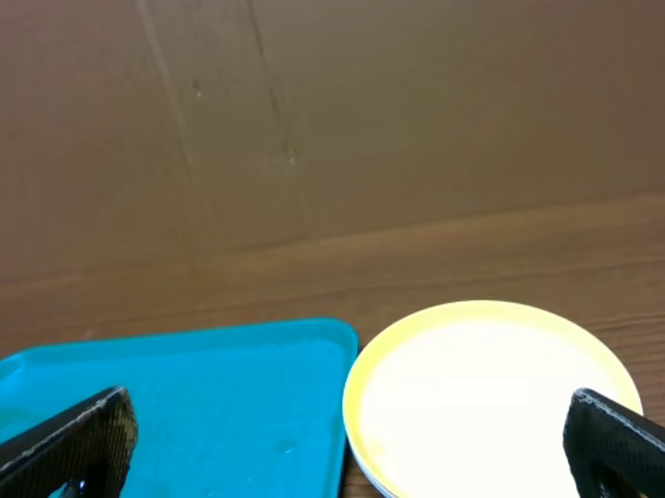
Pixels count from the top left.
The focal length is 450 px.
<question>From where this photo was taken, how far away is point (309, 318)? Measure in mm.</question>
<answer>Roughly 438 millimetres from the viewpoint.</answer>
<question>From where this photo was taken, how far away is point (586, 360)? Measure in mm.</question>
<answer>Roughly 304 millimetres from the viewpoint.</answer>
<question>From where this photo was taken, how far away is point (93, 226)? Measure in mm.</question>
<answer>Roughly 714 millimetres from the viewpoint.</answer>
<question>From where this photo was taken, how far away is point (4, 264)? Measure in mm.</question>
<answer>Roughly 778 millimetres from the viewpoint.</answer>
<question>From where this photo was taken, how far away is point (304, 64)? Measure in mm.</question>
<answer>Roughly 560 millimetres from the viewpoint.</answer>
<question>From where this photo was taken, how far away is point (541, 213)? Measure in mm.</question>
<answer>Roughly 564 millimetres from the viewpoint.</answer>
